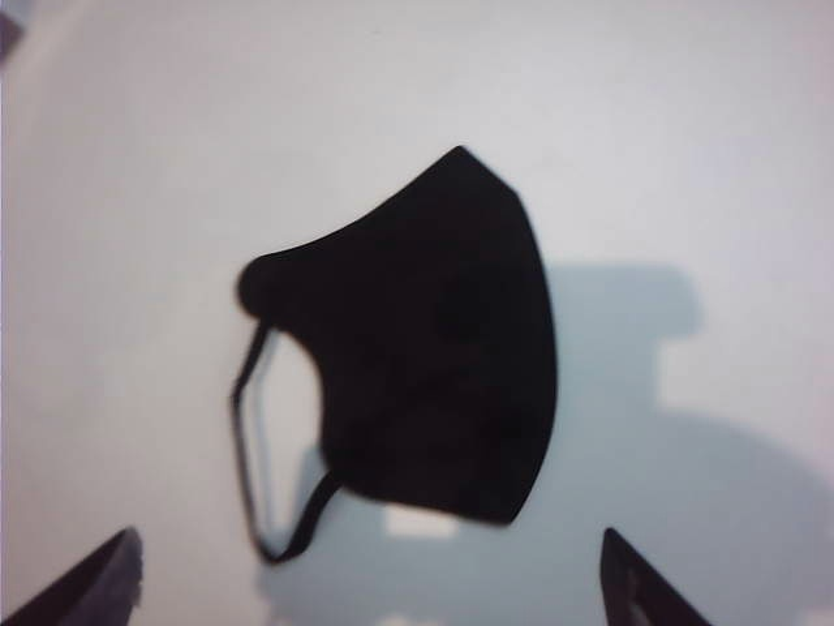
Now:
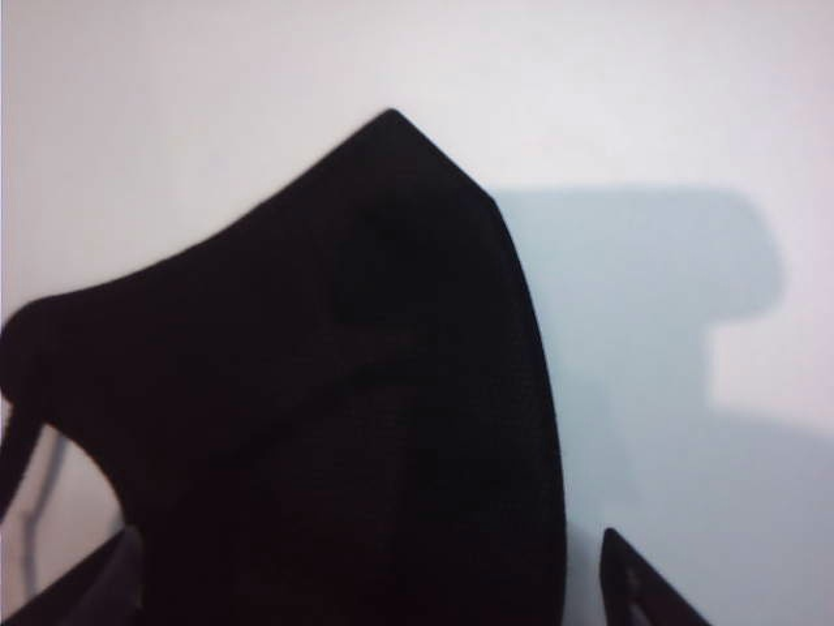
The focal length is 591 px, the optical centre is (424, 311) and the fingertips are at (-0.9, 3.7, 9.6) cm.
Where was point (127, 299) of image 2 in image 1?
[312, 255]
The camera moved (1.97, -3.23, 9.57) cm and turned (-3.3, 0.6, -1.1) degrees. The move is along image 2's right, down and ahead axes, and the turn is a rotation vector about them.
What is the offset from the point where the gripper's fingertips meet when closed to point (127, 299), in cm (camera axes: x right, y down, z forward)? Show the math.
Same point in image 1: (312, 255)
Lens distortion: small
Without the rotation = (312, 255) rotated by (3.3, -0.6, 1.1) degrees = (306, 218)
Disparity in x = 306 - 127 = 179 px
Pixels from centre = 306 - 424 = -118 px
Depth = (focal length × move right - pixels from centre × move ahead) / disparity = (591 × 1.97 - (-118) × 9.57) / 179 = (1164.27 - (-1129.26)) / 179 = 2293.53 / 179 = 12.8 cm
Right of the camera = (x - centre x) × depth / focal length = (127 - 424) × 12.8 / 591 = -6.4 cm
Down from the camera = (y - centre y) × depth / focal length = (299 - 311) × 12.8 / 591 = -0.3 cm
From the fingertips = (right, down, depth) - fingertips = (-6.4, -0.3, 12.8) - (-0.9, 3.7, 9.6) = (-5.5, -4.0, 3.2) cm
Between the fingers? no
